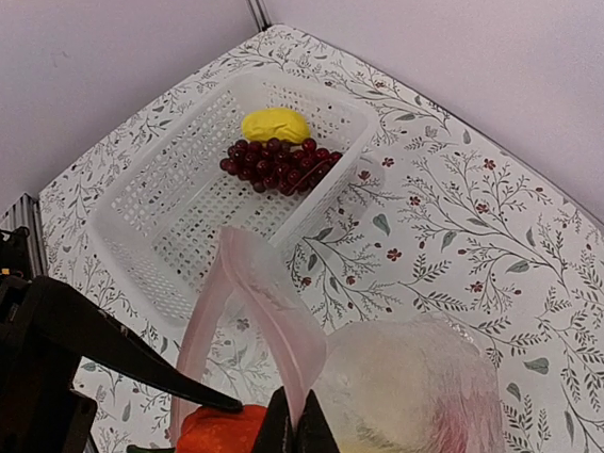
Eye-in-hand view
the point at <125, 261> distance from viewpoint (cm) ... 41
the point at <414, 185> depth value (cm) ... 47
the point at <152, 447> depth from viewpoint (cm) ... 36
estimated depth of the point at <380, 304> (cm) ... 40
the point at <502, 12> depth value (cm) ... 33
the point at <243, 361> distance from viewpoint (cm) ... 39
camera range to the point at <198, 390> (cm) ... 11
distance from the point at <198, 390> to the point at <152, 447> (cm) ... 36
